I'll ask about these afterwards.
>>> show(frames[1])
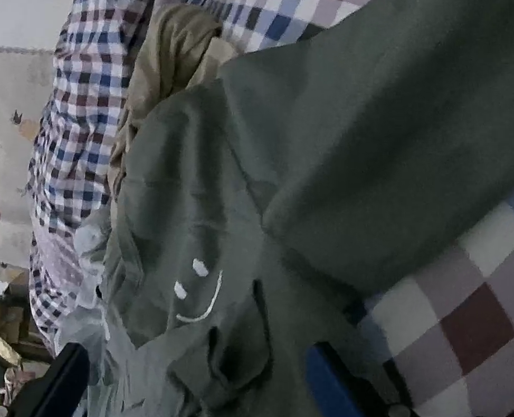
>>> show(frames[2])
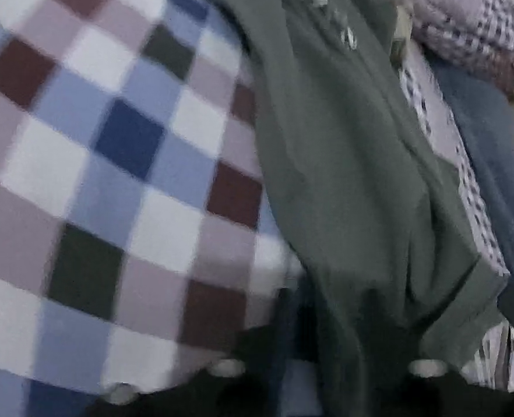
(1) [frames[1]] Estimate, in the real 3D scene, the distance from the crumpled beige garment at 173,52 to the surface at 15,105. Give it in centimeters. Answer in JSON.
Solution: {"estimate_cm": 97.8}
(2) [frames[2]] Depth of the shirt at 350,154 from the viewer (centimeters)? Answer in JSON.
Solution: {"estimate_cm": 19.5}
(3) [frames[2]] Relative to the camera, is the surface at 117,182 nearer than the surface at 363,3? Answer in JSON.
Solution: {"estimate": true}
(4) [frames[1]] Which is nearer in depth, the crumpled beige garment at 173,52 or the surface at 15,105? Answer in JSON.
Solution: {"estimate": "crumpled beige garment at 173,52"}
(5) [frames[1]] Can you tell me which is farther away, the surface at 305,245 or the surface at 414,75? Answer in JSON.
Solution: {"estimate": "surface at 305,245"}
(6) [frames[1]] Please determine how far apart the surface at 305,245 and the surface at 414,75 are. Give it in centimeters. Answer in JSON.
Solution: {"estimate_cm": 8.7}
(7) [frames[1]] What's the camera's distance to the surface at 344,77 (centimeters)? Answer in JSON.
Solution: {"estimate_cm": 16.1}
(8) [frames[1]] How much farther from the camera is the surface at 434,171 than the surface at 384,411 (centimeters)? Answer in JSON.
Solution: {"estimate_cm": 3.6}
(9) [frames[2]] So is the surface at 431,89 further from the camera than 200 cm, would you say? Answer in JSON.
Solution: {"estimate": false}
